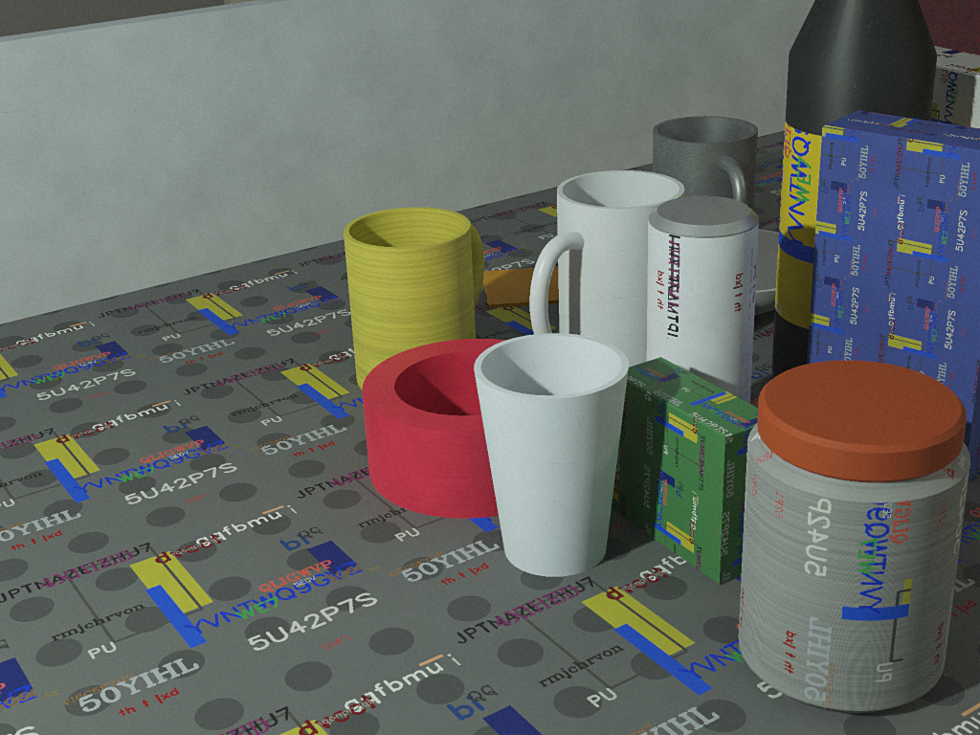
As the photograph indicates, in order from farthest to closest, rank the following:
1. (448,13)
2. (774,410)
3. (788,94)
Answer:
(448,13) > (788,94) > (774,410)

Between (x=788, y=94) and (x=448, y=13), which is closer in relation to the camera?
(x=788, y=94)

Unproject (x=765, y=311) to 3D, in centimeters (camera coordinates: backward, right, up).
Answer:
(-85.4, 17.5, 3.6)

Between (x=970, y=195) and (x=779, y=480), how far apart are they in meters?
0.209

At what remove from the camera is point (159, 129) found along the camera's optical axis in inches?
40.62

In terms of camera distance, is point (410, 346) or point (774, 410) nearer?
point (774, 410)

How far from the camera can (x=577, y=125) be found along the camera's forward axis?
1.258 m

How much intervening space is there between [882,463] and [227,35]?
72.5cm

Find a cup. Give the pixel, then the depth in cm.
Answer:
(552, 446), 57.1 cm

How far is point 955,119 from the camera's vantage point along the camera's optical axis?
29.16 inches

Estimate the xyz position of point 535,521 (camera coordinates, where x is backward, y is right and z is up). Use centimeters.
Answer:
(-59.3, 2.0, -6.8)

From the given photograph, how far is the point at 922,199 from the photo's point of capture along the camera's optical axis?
2.068 feet

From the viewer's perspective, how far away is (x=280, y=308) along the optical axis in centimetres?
91.2

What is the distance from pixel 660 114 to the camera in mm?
1311

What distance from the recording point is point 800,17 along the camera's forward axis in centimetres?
137.3

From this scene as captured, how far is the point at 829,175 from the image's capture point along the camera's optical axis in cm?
65.9

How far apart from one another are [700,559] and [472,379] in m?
0.180

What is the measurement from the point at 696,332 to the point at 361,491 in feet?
0.614

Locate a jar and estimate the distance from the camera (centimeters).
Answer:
(852, 533), 47.6 centimeters
